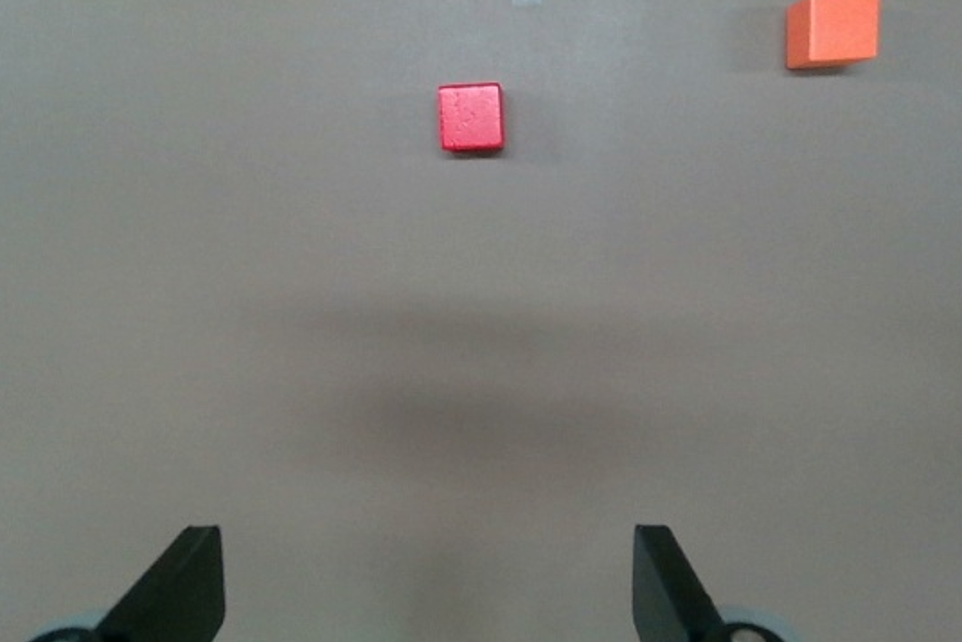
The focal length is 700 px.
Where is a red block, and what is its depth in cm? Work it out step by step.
Pixel: (470, 107)
Edge pixels: (469, 85), (473, 150)
Span in the image = √((473 − 469)² + (150 − 85)²) = 65 px
True span ≈ 4.9 cm
Distance = focal length × true span / span in the image = 700 × 4.9 / 65 = 52.8 cm
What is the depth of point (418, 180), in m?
0.597
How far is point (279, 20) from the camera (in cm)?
58.1
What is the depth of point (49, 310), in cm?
64.1
